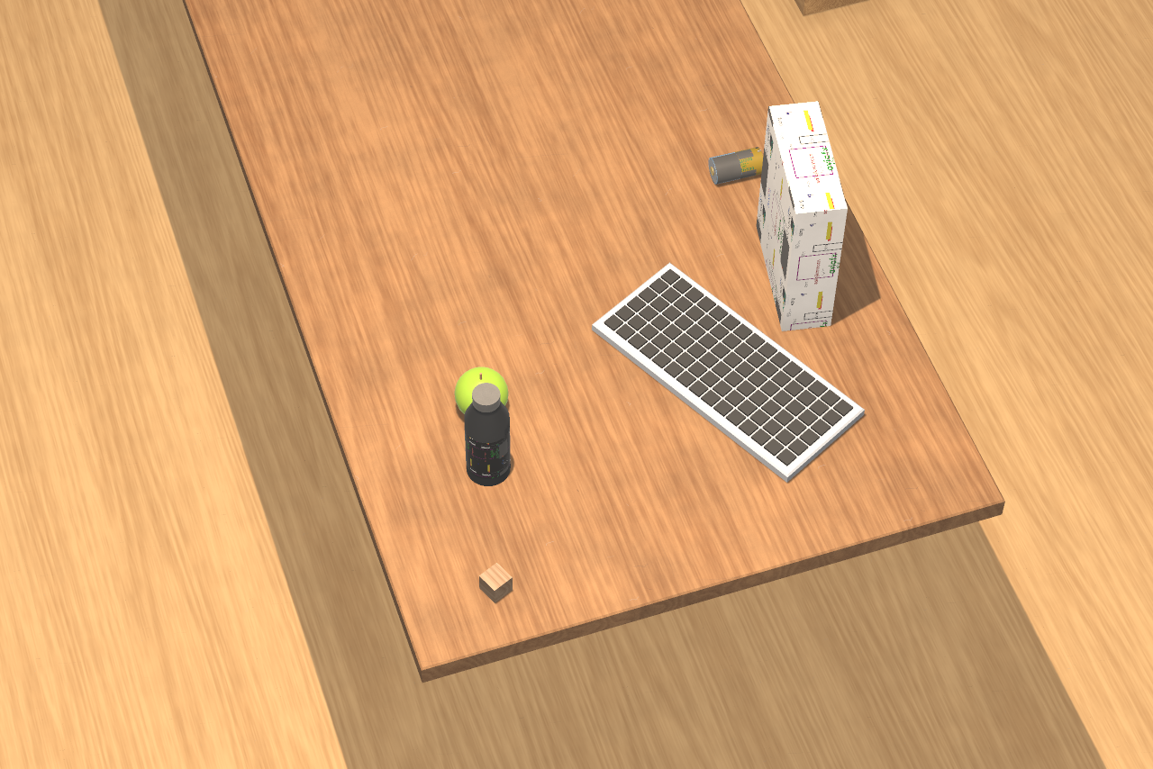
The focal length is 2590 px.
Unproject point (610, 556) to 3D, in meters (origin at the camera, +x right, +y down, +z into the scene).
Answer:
(0.037, 0.187, 2.804)

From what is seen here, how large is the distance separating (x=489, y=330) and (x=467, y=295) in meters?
0.06

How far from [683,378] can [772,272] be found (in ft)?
0.60

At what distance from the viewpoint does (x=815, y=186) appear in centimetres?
284.2

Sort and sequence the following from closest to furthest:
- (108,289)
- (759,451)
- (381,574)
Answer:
(759,451) → (381,574) → (108,289)

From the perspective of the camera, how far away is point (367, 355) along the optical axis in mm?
2963

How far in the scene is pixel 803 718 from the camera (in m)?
3.62

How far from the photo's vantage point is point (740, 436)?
2.88 m

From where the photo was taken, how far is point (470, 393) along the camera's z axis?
2871 millimetres

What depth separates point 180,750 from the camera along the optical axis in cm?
357.8

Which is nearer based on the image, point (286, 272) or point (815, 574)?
point (286, 272)

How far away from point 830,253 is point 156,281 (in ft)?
4.96

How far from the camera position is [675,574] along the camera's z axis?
2792mm

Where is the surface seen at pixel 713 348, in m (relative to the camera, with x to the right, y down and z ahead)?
(0.156, -0.041, 2.952)

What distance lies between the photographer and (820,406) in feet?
9.53

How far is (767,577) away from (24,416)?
152.2cm

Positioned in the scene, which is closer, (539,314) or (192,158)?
(539,314)
